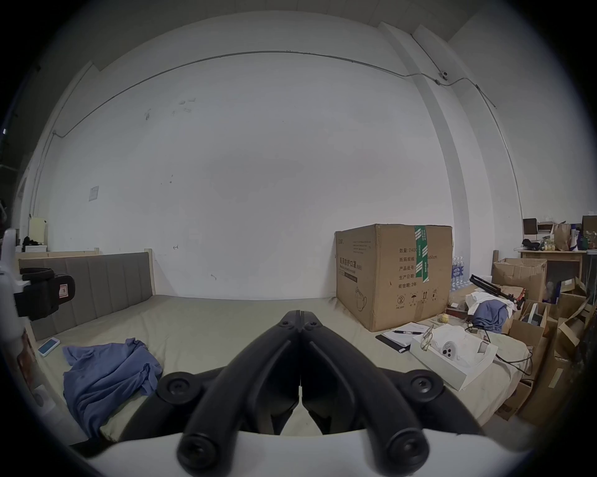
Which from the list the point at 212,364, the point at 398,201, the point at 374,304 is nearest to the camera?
the point at 212,364

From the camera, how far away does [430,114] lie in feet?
5.01

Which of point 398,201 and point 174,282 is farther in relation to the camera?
point 398,201

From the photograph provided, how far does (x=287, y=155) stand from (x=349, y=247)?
855 mm

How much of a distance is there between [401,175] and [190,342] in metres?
1.93

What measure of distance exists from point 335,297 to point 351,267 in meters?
0.39

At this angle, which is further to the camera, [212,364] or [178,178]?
[178,178]

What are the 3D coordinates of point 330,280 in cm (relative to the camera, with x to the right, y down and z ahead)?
(24.2, 31.3, 130.0)

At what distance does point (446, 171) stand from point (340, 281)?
184.3cm

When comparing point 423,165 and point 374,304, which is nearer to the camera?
point 374,304

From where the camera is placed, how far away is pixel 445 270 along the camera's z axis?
73.0 centimetres

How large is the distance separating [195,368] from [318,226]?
44.88 inches

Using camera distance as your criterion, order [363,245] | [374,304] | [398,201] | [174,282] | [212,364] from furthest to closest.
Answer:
[398,201], [174,282], [363,245], [374,304], [212,364]

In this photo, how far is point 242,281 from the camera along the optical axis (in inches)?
48.42

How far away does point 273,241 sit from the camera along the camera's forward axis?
4.149 ft

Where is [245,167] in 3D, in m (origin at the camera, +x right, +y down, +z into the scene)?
(-0.409, -0.554, 1.258)

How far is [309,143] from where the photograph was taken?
1.32m

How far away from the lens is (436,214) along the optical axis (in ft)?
4.79

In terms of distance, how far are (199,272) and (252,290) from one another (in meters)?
0.43

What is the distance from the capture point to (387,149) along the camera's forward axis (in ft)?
4.60

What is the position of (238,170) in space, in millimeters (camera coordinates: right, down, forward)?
(-458, -524, 1252)

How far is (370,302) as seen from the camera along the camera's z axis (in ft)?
2.41

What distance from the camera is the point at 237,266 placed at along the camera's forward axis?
4.040 ft
